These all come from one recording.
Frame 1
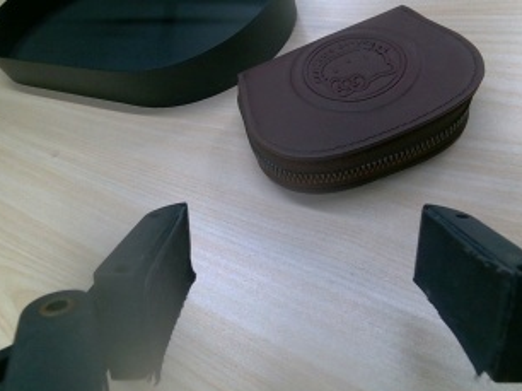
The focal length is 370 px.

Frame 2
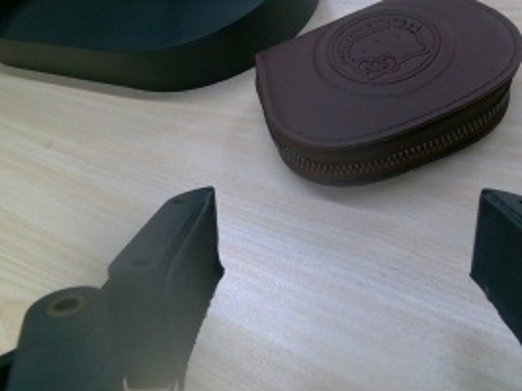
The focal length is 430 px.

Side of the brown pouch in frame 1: right.
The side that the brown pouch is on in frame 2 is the right.
